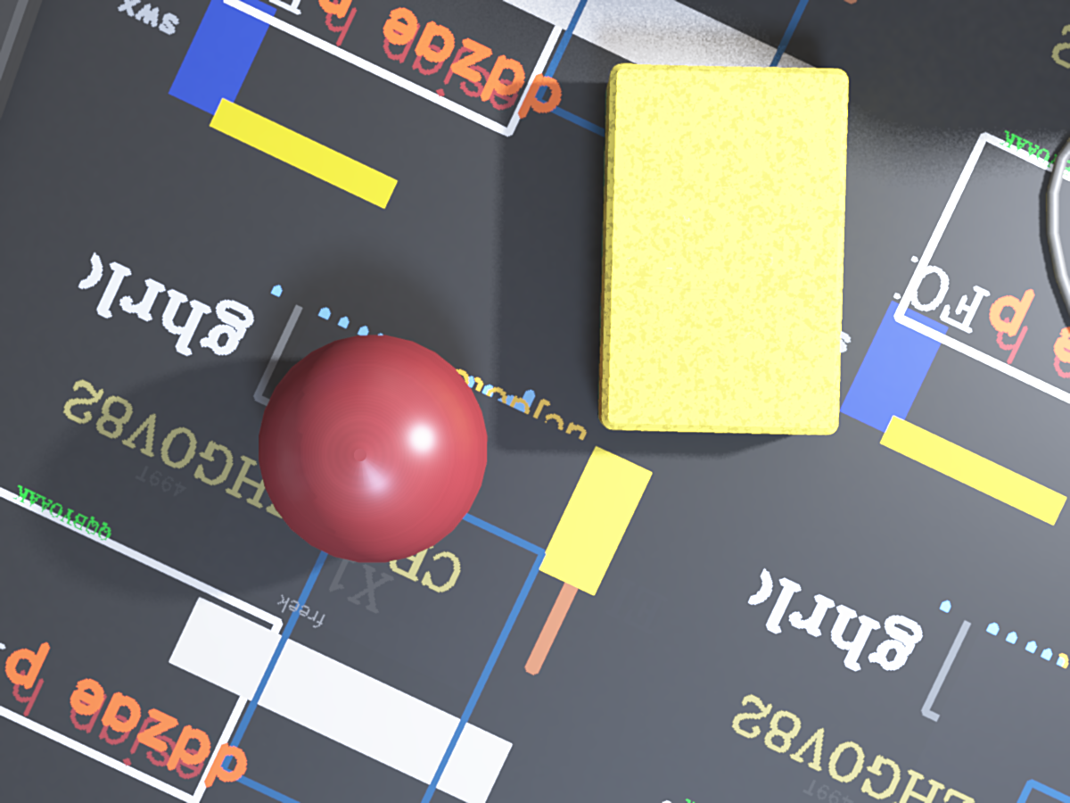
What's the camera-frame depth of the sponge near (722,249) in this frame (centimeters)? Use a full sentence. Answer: The image puts the sponge near (722,249) at a depth of 42.8cm.
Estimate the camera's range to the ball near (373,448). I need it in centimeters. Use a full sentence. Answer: The ball near (373,448) appears at a camera distance of 39.3cm.
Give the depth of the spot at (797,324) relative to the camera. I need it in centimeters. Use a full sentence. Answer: The depth at the spot at (797,324) is 42.8cm.
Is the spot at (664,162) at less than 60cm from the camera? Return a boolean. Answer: True
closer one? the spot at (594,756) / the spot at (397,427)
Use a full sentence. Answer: Of the spot at (594,756) and the spot at (397,427), nearest the camera position is the spot at (397,427).
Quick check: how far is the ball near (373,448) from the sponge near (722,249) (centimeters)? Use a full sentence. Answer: The vector from the ball near (373,448) to the sponge near (722,249) has a length of 12.0cm.
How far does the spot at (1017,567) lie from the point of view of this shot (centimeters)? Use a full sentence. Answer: The spot at (1017,567) sits 46.0cm from the camera.
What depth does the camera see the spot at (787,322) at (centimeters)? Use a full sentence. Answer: From the lens, the spot at (787,322) is about 42.8cm away.
